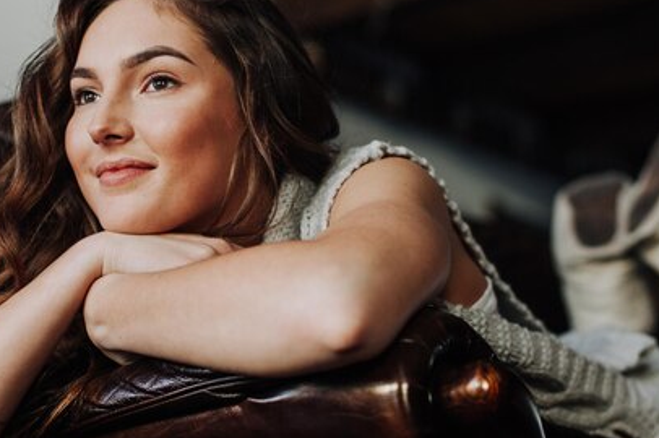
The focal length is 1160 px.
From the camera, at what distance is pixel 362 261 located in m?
0.90

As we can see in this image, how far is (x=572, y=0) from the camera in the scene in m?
4.31

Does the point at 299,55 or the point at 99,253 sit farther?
the point at 299,55

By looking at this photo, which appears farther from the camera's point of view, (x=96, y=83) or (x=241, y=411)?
(x=96, y=83)

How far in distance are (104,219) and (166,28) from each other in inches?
8.8

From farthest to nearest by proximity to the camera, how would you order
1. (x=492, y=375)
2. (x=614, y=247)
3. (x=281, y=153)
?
(x=614, y=247), (x=281, y=153), (x=492, y=375)

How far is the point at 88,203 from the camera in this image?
134cm

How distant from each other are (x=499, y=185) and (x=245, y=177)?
161 inches

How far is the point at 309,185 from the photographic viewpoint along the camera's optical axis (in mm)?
1296

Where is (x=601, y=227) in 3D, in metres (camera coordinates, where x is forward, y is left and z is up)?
(2.02, -0.48, -0.02)

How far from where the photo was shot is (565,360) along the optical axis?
1229mm

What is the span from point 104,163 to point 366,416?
0.48 meters

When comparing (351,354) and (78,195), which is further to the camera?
(78,195)

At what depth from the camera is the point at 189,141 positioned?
120cm

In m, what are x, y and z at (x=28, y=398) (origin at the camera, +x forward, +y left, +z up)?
(1.08, 0.28, -0.17)

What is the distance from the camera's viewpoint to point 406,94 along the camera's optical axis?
469cm

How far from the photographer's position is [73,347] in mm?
1136

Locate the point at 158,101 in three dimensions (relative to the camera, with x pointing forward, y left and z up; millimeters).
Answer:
(1202, 177, 122)

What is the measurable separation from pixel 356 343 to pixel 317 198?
1.30 feet

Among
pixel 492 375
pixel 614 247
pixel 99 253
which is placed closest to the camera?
pixel 492 375

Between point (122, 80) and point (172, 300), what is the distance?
0.36 meters

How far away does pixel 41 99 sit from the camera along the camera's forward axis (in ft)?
4.49

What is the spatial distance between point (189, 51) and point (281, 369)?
1.58 feet
